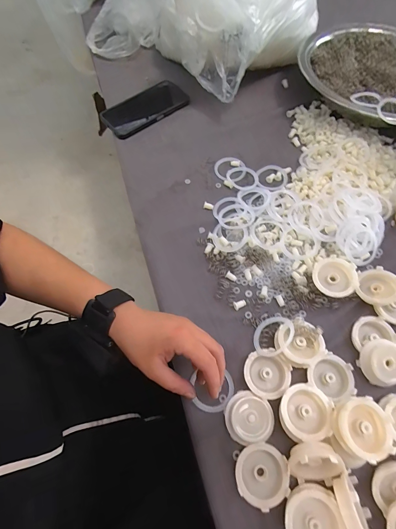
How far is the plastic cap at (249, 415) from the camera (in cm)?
31.6
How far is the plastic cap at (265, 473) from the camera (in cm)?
29.3
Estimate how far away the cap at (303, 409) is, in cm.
30.9
